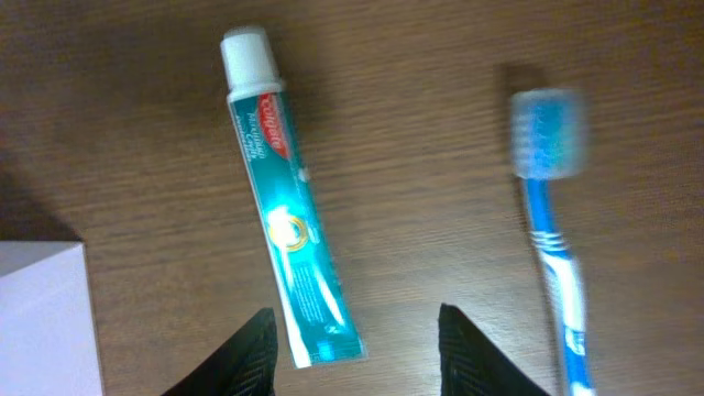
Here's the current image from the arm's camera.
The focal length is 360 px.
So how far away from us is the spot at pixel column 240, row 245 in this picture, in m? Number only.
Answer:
0.165
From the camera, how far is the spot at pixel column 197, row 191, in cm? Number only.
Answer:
16.0
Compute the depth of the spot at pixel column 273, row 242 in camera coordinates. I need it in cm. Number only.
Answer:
14.5
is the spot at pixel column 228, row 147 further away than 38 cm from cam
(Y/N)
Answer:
N
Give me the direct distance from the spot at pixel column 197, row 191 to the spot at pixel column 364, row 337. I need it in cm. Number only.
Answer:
10.5
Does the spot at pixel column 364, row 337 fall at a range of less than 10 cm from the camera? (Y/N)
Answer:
N
